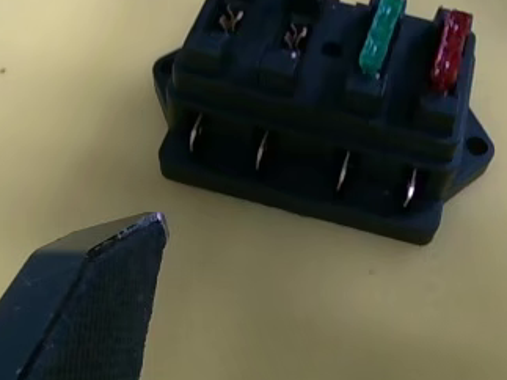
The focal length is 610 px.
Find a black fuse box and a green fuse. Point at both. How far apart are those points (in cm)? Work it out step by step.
Black fuse box: at (278, 116), depth ≈ 12.6 cm
Green fuse: at (390, 5), depth ≈ 12.8 cm
Difference across the image ≈ 3.3 cm
Depth difference = 12.8 - 12.6 = 0.2 cm
Straight-line distance = sqrt(difference across the image^2 + depth difference^2) = sqrt(3.3^2 + 0.2^2) = 3.3 cm
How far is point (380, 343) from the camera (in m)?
0.127
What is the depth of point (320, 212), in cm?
13.6
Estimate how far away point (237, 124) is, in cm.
13.1
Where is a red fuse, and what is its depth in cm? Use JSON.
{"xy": [446, 68], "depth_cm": 12.0}
